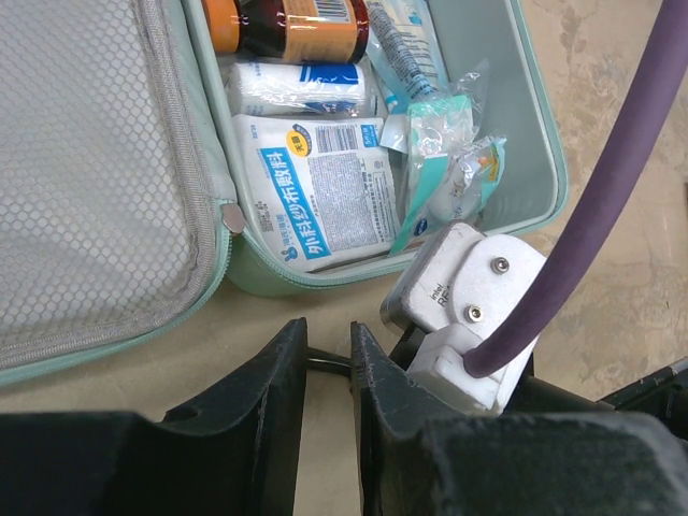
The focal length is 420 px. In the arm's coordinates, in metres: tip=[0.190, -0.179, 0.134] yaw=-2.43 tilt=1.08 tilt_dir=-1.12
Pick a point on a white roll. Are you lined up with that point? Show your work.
White roll: pixel (261, 88)
Where the gripper would land if lowered straight down: (246, 332)
Gap right in the image ≈ -0.008 m (measured in the arm's xy plane; from this camera angle, the point appears right of the landing spot)
Gap up in the image ≈ 0.140 m
Image right, in the arm's axes = (cos(yaw), sin(yaw)) = (cos(-2.43), sin(-2.43)) = (-0.757, -0.653)
Image up, in the arm's axes = (-sin(yaw), cos(yaw)) = (0.653, -0.757)
Move = gap right × image right + gap up × image up = -0.008 × (-0.757, -0.653) + 0.140 × (0.653, -0.757) = (0.097, -0.101) m
Goal = tip + move = (0.190, -0.179) + (0.097, -0.101) = (0.287, -0.280) m
Distance to move = √(0.097² + (-0.101)²) = 0.140 m
Lined up (within 0.02 m)? 0.140 ≥ 0.02, so no
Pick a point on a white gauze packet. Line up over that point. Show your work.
White gauze packet: pixel (318, 174)
Where the gripper would land if lowered straight down: (246, 332)
Gap right in the image ≈ 0.034 m
Gap up in the image ≈ 0.098 m
Image right, in the arm's axes = (cos(yaw), sin(yaw)) = (cos(-2.43), sin(-2.43)) = (-0.757, -0.653)
Image up, in the arm's axes = (-sin(yaw), cos(yaw)) = (0.653, -0.757)
Move = gap right × image right + gap up × image up = 0.034 × (-0.757, -0.653) + 0.098 × (0.653, -0.757) = (0.038, -0.096) m
Goal = tip + move = (0.190, -0.179) + (0.038, -0.096) = (0.228, -0.275) m
Distance to move = √(0.038² + (-0.096)²) = 0.103 m
Lined up before moving (within 0.02 m)? 0.103 ≥ 0.02, so no
